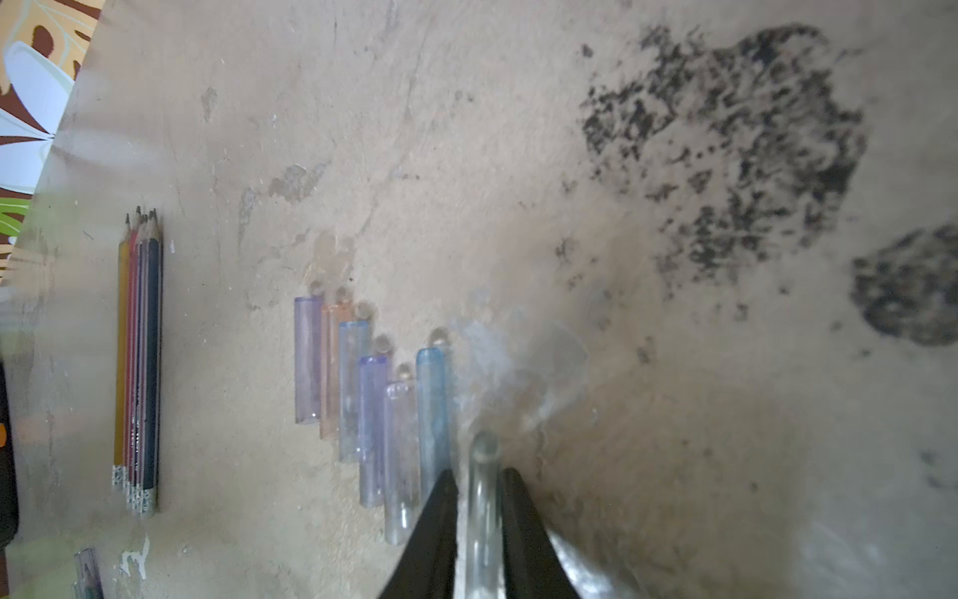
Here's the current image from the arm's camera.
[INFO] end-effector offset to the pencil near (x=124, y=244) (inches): left 10.1, up 0.5 and forward 6.6
